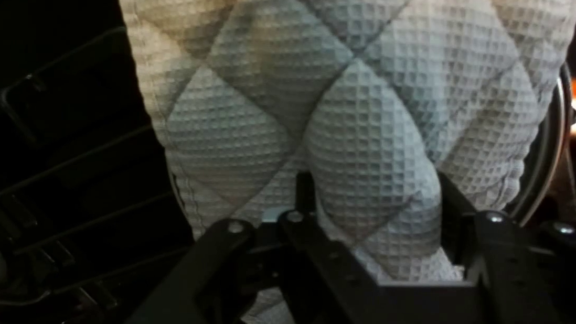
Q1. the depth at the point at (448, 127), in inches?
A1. Its depth is about 5.7 inches.

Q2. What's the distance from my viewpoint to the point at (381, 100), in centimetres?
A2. 12.6 centimetres.

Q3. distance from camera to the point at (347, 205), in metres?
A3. Approximately 0.143 metres.

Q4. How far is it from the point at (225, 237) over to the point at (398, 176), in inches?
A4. approx 2.5 inches

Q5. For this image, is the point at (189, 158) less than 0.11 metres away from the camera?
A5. no

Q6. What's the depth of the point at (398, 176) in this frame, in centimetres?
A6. Close to 13.5 centimetres.

